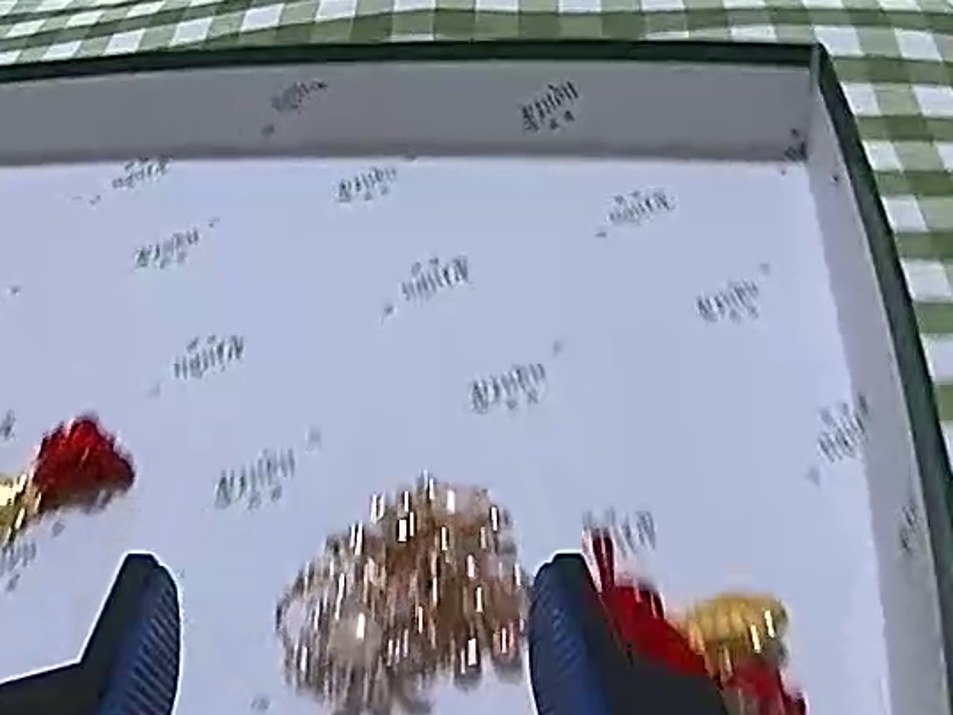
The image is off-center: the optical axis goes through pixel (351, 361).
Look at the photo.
- Tell me the coordinates of the gold pearl brooch in the camera's frame of reference, where the axes are x forward, y right, z down, in cm.
= (19.5, 0.9, 5.1)
